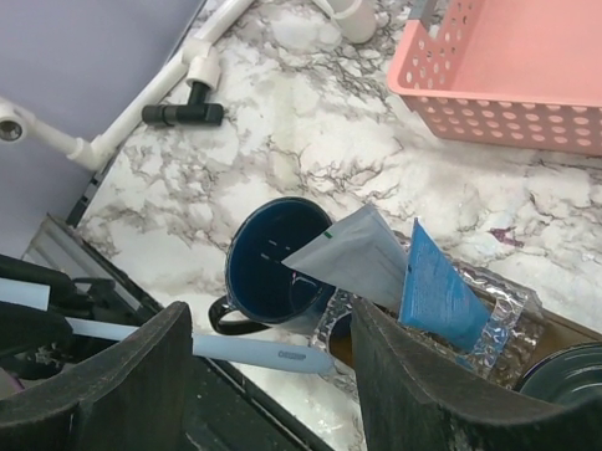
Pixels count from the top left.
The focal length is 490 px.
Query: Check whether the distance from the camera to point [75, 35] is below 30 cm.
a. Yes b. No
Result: b. No
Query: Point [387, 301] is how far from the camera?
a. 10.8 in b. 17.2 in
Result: a. 10.8 in
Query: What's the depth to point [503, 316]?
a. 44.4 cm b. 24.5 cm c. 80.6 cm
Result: b. 24.5 cm
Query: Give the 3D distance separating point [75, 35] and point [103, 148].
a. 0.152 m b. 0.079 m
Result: a. 0.152 m
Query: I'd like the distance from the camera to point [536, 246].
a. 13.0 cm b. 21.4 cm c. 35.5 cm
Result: c. 35.5 cm
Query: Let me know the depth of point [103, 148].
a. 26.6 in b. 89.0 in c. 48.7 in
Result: a. 26.6 in
